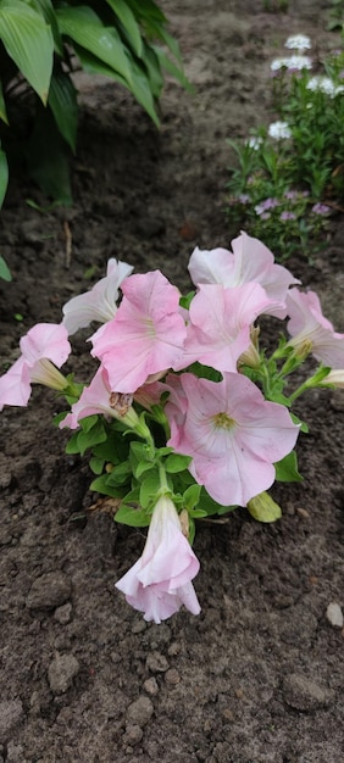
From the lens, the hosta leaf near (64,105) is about 97.3 cm away.
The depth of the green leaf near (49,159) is 100.3 cm.
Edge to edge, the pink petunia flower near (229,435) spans 8.5 cm.
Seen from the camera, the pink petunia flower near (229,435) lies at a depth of 63.3 cm.
